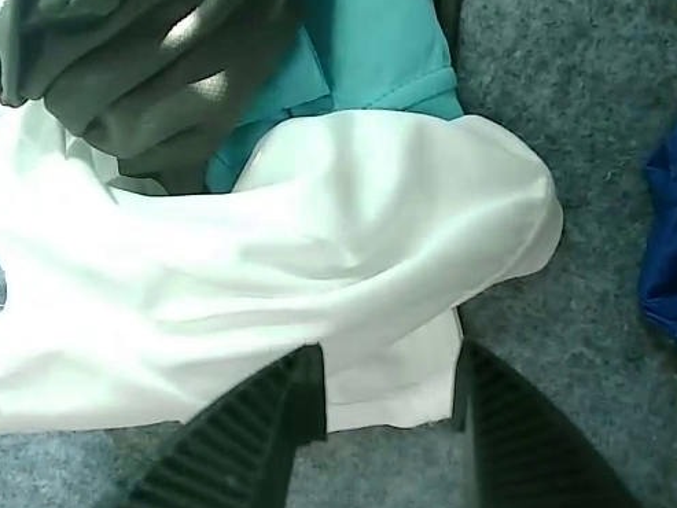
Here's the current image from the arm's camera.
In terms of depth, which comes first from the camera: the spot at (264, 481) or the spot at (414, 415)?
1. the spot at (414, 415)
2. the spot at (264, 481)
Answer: 2.
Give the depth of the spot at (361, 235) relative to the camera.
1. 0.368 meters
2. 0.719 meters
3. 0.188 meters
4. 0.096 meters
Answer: 3.
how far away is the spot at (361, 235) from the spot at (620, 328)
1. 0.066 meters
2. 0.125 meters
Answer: 2.
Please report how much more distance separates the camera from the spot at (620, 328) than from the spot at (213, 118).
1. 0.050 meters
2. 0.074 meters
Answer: 1.
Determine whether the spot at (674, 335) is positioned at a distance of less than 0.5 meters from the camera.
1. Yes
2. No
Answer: 1.
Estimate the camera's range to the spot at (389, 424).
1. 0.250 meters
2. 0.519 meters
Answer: 1.
